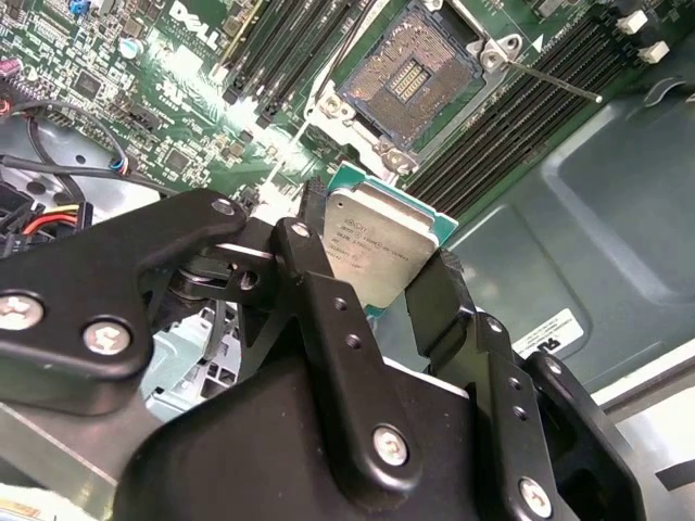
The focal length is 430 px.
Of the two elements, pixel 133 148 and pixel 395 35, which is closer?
pixel 395 35

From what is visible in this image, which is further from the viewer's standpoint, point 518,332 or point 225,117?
point 225,117

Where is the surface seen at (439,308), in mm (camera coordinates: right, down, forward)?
(29, 16, 135)

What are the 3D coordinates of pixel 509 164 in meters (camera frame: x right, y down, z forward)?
(0.096, -0.054, 0.251)

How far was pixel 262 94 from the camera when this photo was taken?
0.746 feet

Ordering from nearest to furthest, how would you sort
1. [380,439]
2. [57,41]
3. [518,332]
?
[380,439]
[518,332]
[57,41]

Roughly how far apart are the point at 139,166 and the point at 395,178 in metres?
0.153

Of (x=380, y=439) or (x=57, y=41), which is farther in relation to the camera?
(x=57, y=41)

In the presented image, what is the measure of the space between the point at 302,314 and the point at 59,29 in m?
0.225

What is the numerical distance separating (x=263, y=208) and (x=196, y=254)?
0.175 metres

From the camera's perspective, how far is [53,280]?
6.7 centimetres

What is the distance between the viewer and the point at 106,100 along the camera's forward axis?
235 mm

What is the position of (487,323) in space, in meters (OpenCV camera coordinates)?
(0.039, 0.019, 0.119)

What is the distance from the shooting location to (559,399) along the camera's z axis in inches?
4.17

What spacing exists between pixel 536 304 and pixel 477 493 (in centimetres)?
14.5

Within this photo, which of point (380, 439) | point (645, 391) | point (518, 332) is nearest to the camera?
point (380, 439)

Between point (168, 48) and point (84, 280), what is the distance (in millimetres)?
193

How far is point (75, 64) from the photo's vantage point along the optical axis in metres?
0.224

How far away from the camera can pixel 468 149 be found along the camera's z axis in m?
0.247

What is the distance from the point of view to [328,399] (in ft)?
0.228

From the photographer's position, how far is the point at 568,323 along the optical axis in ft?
0.587

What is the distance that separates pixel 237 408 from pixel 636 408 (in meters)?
0.142

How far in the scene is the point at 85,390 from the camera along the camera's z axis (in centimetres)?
5.8
